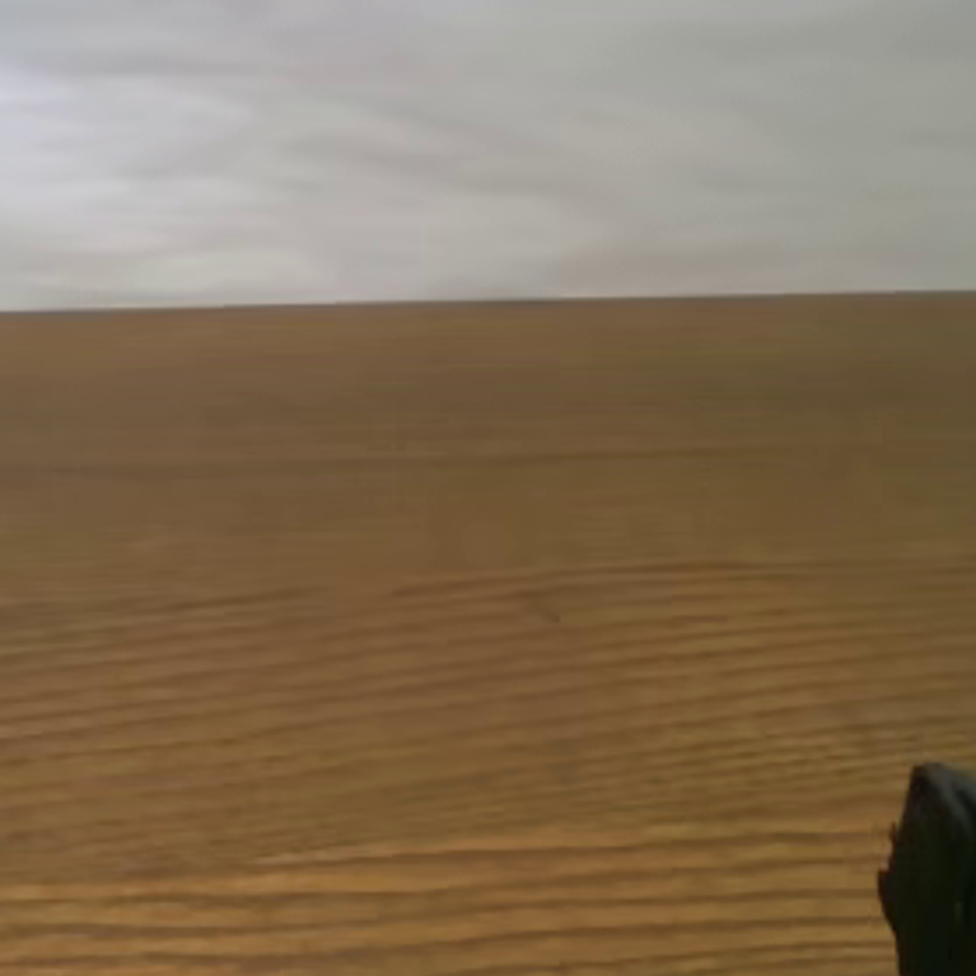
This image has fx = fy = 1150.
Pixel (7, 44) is 14 cm above the table.
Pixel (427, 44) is 14 cm above the table.
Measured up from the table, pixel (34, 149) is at 9 cm.
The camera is 25 cm above the table.
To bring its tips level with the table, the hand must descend 18 cm.
